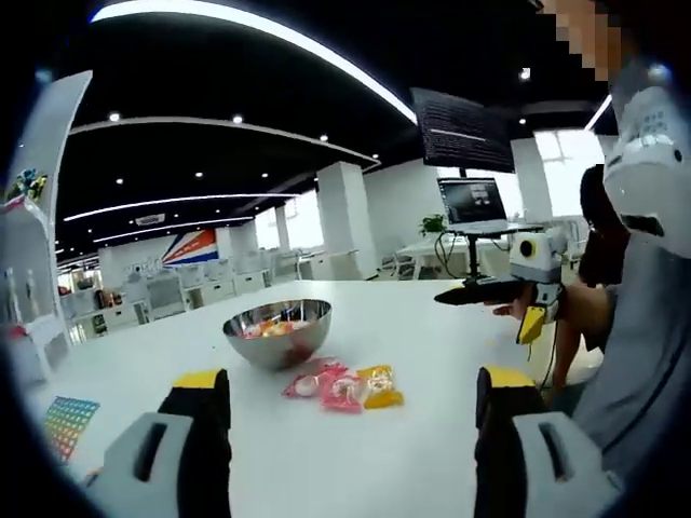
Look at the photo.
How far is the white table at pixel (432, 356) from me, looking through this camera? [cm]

~32.8 centimeters

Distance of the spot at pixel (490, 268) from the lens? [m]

~1.987 meters

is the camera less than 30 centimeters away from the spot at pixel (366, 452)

Yes

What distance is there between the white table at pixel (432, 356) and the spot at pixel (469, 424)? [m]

~0.159 meters

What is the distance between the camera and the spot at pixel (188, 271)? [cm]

~186.1 centimeters

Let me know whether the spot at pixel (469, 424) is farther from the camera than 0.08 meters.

Yes

